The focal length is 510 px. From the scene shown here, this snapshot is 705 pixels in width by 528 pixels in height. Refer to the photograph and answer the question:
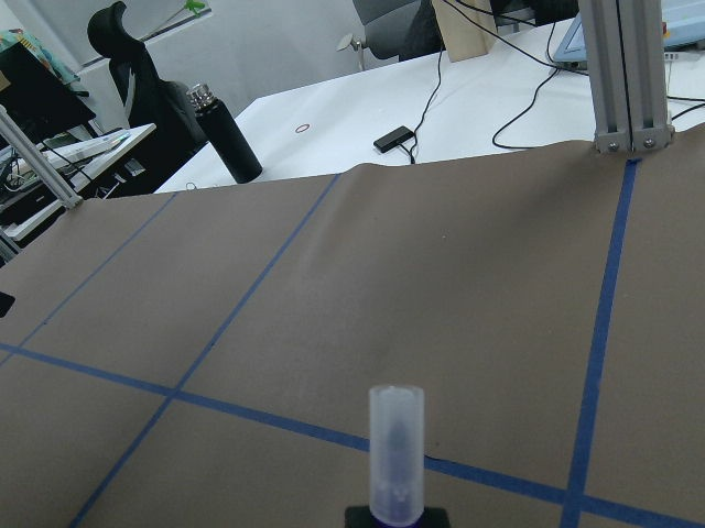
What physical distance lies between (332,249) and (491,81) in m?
0.64

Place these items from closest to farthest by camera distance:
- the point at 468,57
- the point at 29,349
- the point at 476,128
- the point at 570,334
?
the point at 570,334, the point at 29,349, the point at 476,128, the point at 468,57

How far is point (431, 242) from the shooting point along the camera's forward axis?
0.56 m

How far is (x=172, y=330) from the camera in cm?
63.8

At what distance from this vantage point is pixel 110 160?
192.1 centimetres

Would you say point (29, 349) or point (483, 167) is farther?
point (29, 349)

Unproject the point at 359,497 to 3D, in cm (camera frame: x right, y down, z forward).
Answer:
(0.5, 17.1, 36.8)

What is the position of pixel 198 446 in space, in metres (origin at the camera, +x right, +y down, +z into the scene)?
(-0.143, 0.171, 0.471)

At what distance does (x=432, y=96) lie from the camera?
1.12 m

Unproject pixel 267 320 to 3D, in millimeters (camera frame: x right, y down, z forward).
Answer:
(-96, 66, 573)

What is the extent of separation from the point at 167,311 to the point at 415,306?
14.17 inches

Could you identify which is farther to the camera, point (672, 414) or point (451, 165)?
point (451, 165)

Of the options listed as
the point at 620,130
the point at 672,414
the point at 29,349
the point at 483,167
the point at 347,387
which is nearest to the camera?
the point at 672,414

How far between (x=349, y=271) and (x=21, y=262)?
2.852 ft

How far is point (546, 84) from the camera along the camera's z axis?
3.106 ft

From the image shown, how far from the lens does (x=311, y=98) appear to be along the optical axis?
57.42 inches

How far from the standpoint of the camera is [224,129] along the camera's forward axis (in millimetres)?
1106

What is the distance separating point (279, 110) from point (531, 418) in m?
1.32

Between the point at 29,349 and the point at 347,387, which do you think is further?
the point at 29,349

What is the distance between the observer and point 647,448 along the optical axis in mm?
314

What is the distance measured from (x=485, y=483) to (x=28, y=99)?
205.1 cm

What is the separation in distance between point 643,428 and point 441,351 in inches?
6.35

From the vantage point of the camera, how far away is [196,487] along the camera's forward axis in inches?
17.17
